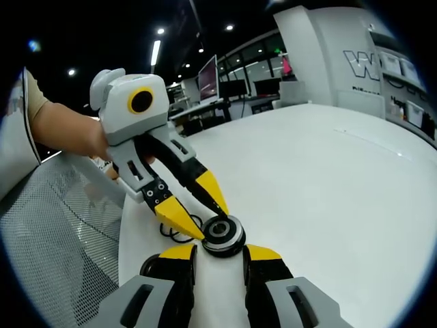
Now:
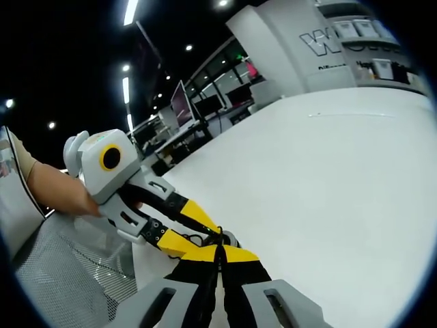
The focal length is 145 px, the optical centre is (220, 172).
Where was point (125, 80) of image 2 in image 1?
[157, 43]
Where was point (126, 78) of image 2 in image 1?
[158, 41]
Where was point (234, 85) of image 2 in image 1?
[264, 75]
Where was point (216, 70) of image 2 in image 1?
[250, 57]
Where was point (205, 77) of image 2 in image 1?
[238, 60]
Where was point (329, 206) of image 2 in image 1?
[338, 224]
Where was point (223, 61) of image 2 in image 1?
[260, 50]
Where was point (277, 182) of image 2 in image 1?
[292, 183]
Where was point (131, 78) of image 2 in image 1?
[163, 42]
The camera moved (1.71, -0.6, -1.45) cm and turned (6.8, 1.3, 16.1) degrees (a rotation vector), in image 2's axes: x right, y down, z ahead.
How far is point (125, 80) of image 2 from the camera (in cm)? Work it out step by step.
In image 1: (157, 43)
Lens distortion: too large to triangulate
Depth ≈ 186.3 cm
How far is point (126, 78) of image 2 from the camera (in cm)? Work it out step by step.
In image 1: (158, 41)
Lens distortion: too large to triangulate
Depth ≈ 182.8 cm
